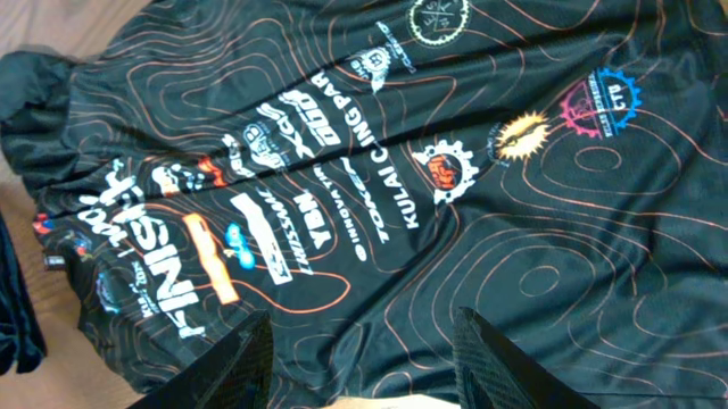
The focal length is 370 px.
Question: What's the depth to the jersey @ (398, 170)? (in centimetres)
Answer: The camera is 29.0 cm from the jersey @ (398, 170).

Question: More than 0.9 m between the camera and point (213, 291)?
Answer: no

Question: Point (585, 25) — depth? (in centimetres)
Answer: The depth is 22.6 cm.

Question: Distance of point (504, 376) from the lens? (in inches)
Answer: It's roughly 2.5 in from the lens.

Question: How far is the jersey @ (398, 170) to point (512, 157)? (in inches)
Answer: The distance is about 3.3 in.

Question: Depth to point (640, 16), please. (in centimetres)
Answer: Roughly 21.5 cm.

